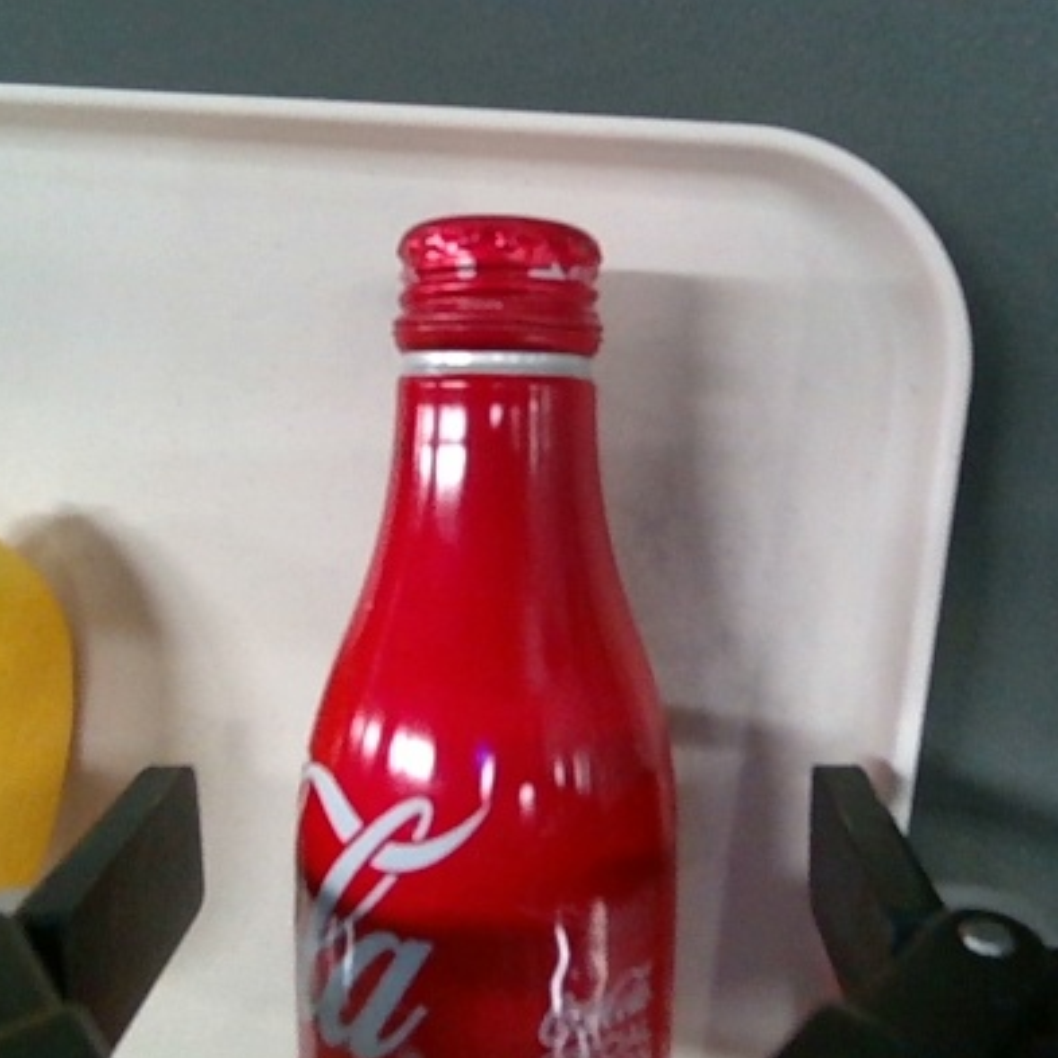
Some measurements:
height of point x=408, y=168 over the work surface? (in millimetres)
It's 0 millimetres up.

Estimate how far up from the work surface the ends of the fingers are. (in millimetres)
The drop is 21 millimetres.

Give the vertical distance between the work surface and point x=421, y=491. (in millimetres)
Its height is 41 millimetres.

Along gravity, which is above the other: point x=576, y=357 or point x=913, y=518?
Point x=576, y=357 is higher.

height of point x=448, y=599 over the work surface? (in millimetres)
Its height is 44 millimetres.

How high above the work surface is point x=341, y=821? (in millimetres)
It's 47 millimetres up.

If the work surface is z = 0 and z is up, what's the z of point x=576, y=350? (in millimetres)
It's 33 millimetres up.

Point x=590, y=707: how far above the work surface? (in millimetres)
Its height is 41 millimetres.

